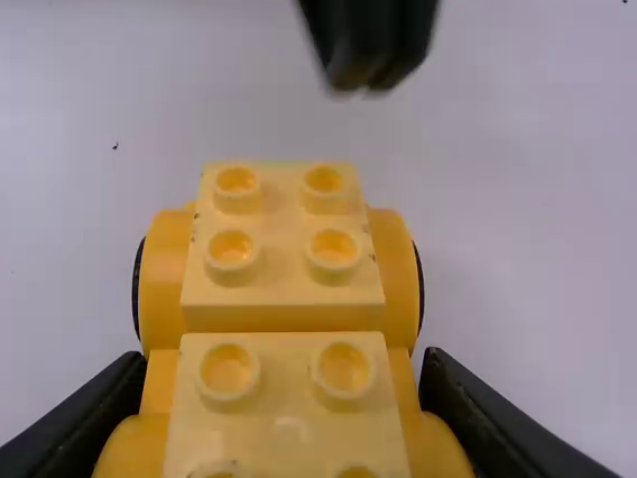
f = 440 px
My fingers vs the light yellow block at [269, 405]: how far apart, left to right? Left by 0.2 centimeters
